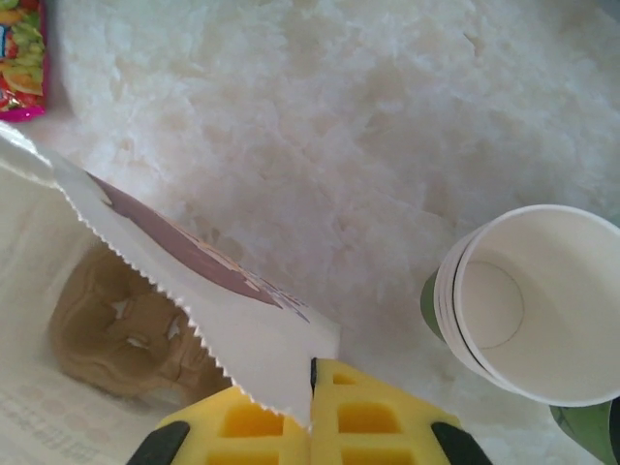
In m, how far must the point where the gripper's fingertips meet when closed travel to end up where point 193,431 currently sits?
0.038

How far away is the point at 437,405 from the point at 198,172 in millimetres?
294

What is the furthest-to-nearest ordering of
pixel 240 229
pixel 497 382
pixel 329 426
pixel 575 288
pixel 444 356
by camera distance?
pixel 240 229, pixel 444 356, pixel 575 288, pixel 497 382, pixel 329 426

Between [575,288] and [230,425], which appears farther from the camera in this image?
[575,288]

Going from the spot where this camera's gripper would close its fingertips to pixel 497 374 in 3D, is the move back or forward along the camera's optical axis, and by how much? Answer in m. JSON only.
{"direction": "forward", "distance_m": 0.070}

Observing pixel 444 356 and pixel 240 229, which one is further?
pixel 240 229

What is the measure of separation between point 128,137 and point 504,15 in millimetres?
389

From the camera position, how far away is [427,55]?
1.205 feet

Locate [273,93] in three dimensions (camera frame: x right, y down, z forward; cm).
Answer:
(-3.6, -14.1, 37.3)

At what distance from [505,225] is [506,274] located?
0.099 metres

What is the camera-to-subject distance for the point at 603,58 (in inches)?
13.85

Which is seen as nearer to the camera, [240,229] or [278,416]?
[278,416]

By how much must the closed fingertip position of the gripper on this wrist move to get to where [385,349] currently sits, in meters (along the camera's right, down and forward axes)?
(0.062, 0.059, 0.226)

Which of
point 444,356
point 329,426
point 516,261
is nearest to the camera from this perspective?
point 329,426

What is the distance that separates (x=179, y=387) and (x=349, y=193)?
0.688ft

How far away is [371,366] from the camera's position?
317 mm

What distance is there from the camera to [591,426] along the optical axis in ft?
0.734

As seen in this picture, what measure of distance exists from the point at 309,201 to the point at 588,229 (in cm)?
21.9

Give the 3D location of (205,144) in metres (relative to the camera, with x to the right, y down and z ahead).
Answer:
(-0.101, -0.089, 0.369)

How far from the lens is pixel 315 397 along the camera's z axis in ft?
0.234

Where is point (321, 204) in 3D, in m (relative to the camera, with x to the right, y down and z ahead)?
(0.010, -0.029, 0.348)

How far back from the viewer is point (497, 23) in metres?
0.368

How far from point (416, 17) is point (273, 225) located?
25.1 centimetres

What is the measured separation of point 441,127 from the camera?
0.352 metres

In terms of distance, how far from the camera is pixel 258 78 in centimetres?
37.8

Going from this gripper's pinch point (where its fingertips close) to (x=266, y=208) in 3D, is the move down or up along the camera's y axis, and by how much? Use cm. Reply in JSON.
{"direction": "up", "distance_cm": 6.1}

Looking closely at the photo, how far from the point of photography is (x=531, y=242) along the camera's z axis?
20.6 cm
